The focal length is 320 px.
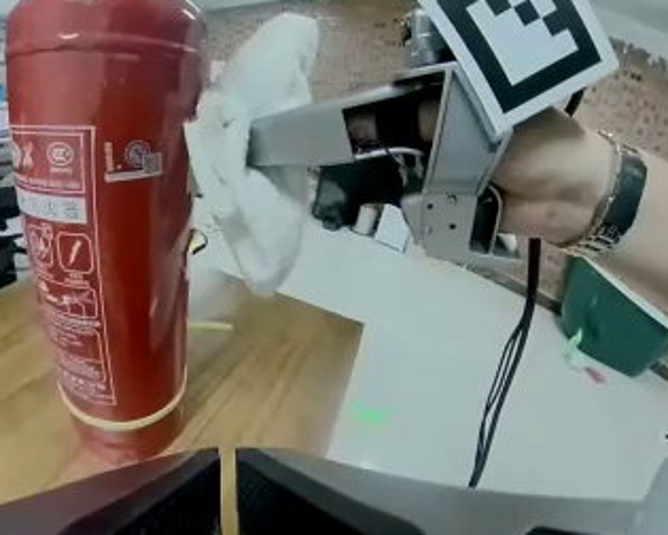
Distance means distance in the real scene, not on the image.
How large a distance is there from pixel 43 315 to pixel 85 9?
0.199 m

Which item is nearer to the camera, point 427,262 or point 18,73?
point 18,73

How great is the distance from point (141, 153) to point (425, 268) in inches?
121.18

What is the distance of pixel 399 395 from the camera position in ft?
5.117

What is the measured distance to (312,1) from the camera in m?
3.127

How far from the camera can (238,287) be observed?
596 mm

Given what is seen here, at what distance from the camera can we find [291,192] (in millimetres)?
192

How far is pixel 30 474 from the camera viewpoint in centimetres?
18.0

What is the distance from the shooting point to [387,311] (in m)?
2.220

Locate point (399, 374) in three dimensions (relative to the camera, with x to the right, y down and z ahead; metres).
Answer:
(0.361, 0.554, 1.695)

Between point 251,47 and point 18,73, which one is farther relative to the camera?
point 251,47

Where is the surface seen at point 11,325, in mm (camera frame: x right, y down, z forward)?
(-461, 86, 309)

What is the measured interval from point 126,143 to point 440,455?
1.569m

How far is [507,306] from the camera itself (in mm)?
2845

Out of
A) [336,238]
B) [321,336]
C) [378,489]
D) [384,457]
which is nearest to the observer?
[378,489]

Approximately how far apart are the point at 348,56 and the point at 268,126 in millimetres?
3743

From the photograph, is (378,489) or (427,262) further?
(427,262)

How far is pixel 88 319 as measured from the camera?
0.162 m

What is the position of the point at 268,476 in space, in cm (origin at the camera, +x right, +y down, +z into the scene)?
(-1.6, 6.1, 8.2)

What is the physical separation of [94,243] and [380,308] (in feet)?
7.045

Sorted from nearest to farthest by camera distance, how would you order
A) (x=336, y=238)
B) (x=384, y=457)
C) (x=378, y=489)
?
1. (x=378, y=489)
2. (x=384, y=457)
3. (x=336, y=238)

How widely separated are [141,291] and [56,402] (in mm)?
246

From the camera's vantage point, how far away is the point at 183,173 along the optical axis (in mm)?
175
